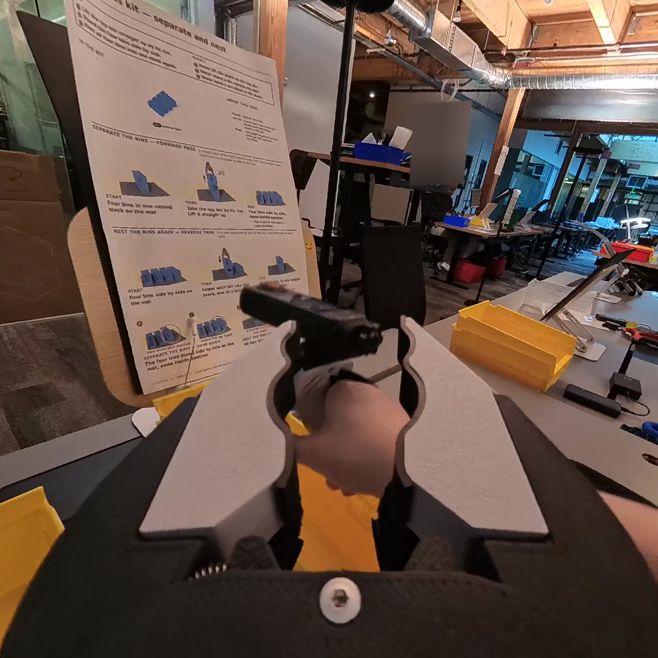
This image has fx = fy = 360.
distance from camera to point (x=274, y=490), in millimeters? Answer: 69
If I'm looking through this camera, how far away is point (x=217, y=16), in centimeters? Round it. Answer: 415
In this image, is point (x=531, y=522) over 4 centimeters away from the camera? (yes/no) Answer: Yes
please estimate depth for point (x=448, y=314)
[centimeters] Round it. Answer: 357
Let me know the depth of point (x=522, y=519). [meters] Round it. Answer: 0.06
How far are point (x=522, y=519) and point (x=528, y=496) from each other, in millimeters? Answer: 5
